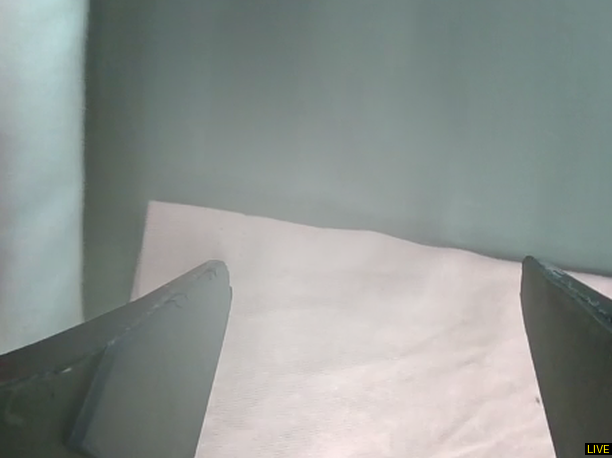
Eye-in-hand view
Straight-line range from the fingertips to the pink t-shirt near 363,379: 2 inches.
